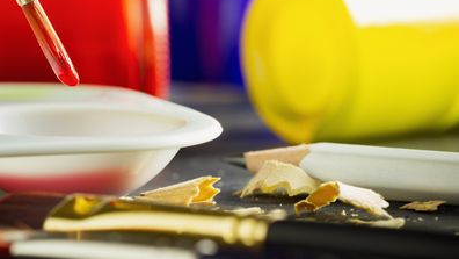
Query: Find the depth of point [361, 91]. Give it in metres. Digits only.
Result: 0.331
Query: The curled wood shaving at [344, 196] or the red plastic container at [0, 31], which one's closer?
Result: curled wood shaving
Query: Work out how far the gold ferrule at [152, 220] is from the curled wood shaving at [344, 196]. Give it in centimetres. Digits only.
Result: 5.0
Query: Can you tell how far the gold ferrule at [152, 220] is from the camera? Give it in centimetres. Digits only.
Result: 24.4
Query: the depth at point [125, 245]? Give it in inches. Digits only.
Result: 9.3
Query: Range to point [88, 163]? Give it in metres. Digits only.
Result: 0.274
